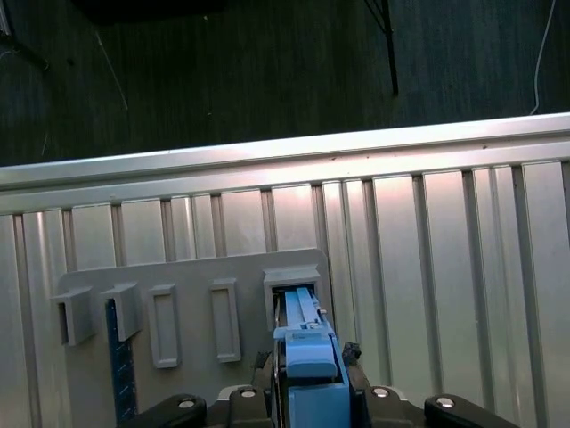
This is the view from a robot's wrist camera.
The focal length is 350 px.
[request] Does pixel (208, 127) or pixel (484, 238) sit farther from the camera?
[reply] pixel (208, 127)
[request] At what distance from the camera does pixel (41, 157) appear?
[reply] 109.9 centimetres
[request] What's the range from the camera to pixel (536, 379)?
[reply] 27.5 centimetres
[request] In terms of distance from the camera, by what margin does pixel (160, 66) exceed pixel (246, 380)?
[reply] 83.7 centimetres
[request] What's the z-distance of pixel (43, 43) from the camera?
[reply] 110.4 centimetres
